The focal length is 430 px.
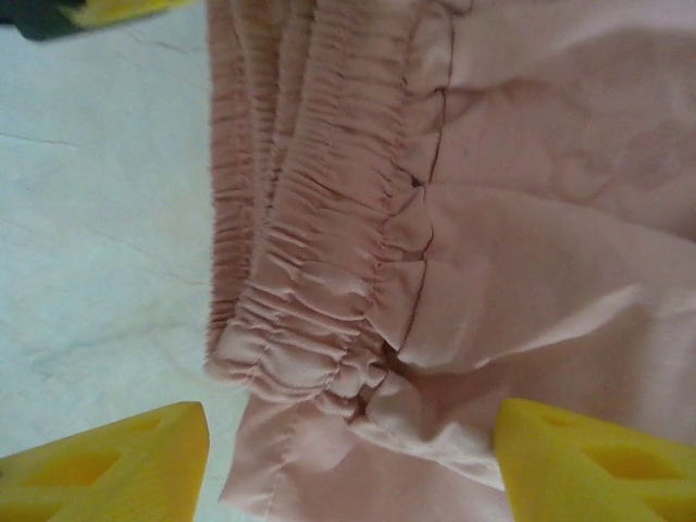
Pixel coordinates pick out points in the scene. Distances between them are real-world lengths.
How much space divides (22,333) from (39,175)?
0.075 m

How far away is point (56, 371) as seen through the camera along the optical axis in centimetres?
19.8

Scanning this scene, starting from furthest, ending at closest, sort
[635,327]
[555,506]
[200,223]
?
[200,223] > [635,327] > [555,506]

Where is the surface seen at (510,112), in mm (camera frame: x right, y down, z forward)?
(44, -40, 113)

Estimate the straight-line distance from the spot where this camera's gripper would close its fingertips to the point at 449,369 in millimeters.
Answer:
28

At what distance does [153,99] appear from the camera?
0.554 ft

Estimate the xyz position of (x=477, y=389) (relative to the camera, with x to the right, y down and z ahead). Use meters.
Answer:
(0.032, 0.030, 0.102)

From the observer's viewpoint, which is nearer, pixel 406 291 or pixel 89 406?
pixel 406 291

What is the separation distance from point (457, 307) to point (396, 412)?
0.096 feet

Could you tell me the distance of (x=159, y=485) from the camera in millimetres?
72

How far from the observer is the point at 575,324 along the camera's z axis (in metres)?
0.097

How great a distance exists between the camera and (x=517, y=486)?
82 mm

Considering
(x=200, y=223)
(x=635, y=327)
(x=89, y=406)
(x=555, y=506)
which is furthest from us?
(x=89, y=406)

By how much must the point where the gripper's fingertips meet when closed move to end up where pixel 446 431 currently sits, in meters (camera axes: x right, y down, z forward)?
(0.023, 0.004, 0.006)

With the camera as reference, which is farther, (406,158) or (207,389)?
(207,389)

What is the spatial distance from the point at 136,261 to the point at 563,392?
16.5cm

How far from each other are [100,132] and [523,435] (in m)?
0.186

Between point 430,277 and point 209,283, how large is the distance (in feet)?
0.345

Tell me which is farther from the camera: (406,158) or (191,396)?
(191,396)

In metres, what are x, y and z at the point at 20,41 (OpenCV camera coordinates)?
(-0.134, -0.091, 0.175)

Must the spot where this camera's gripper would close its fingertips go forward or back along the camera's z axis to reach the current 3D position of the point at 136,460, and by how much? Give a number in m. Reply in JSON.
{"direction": "back", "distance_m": 0.026}

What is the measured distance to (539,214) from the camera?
0.340 ft

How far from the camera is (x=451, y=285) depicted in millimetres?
104

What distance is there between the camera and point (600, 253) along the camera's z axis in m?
0.097

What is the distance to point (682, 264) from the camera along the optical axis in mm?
95

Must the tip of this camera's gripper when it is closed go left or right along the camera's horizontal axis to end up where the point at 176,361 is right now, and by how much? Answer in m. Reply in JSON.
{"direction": "left", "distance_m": 0.074}

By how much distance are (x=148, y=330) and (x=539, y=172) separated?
0.164m
